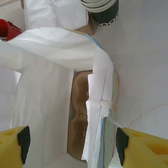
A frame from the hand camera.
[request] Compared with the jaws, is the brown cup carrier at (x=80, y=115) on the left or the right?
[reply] right
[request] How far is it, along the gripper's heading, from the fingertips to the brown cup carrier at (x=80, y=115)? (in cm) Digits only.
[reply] 20.5
